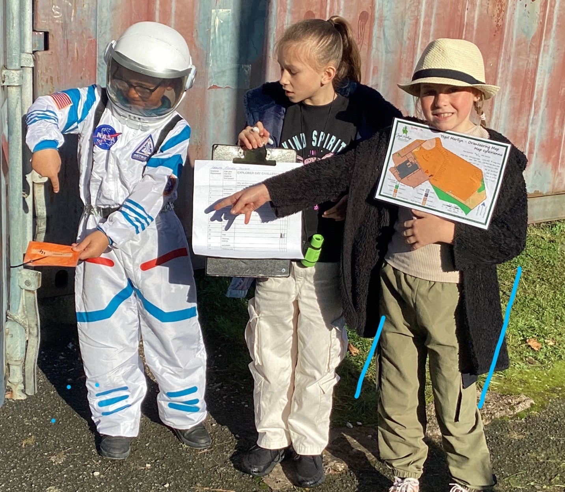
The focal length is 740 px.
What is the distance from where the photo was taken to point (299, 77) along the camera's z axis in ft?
10.1

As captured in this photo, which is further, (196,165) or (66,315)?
(66,315)

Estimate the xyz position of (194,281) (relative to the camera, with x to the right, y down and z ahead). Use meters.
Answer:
(-0.42, 0.17, 3.51)

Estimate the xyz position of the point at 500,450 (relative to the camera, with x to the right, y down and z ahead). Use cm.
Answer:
(110, 103, 372)

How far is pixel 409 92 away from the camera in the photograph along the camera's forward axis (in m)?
3.05

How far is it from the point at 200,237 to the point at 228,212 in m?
0.16

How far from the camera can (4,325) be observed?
12.1ft

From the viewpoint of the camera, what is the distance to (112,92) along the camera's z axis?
317 cm

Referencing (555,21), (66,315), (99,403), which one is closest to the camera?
(99,403)

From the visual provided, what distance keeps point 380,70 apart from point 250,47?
1253 millimetres

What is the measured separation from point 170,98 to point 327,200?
0.82 meters

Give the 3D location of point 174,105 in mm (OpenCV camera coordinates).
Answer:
(-473, -615, 3240)

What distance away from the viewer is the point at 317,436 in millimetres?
3330

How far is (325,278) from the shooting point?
10.6 ft

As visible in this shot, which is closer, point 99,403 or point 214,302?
point 99,403

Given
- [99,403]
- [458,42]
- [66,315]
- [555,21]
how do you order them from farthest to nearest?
[555,21], [66,315], [99,403], [458,42]

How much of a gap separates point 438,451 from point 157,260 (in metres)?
1.67

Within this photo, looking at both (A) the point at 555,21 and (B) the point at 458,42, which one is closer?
(B) the point at 458,42

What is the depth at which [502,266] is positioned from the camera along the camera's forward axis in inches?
237

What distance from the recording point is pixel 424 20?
19.1 ft

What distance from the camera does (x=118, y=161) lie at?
10.5 feet

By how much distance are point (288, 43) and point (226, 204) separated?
2.35 feet

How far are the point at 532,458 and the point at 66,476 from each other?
2.23 m
